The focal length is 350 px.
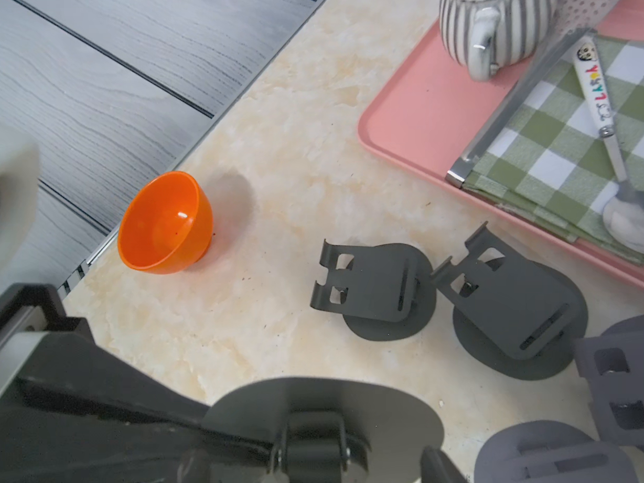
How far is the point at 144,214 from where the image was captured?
1.341ft

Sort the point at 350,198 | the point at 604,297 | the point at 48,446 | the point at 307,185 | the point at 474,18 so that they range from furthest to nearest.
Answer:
1. the point at 307,185
2. the point at 350,198
3. the point at 474,18
4. the point at 604,297
5. the point at 48,446

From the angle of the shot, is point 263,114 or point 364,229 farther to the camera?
point 263,114

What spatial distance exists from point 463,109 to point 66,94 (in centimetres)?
48.6

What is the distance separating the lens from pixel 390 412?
10.3 centimetres

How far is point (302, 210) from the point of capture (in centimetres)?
37.7

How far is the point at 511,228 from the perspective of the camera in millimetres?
287

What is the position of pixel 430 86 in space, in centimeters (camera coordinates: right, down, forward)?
(11.2, -14.8, 37.4)

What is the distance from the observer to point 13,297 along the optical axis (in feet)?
0.41

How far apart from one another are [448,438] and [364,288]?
11.9 centimetres

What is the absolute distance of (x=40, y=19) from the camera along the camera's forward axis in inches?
16.15

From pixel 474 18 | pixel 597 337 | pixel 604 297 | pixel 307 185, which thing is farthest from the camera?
pixel 307 185

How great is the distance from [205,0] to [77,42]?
0.548 ft

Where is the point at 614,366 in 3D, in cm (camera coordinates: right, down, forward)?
(18.3, 7.3, 21.9)

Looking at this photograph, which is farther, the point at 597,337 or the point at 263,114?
the point at 263,114

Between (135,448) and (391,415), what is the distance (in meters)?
0.07

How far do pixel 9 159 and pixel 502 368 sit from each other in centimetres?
28.0

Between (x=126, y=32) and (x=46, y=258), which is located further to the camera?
(x=46, y=258)

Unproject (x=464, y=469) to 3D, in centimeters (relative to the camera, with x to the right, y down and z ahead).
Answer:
(9.6, 14.4, 23.4)

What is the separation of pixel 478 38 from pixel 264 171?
0.805ft

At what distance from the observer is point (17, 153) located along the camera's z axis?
0.218ft

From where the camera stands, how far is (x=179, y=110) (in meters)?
0.54

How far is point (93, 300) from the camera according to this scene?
1.479 ft
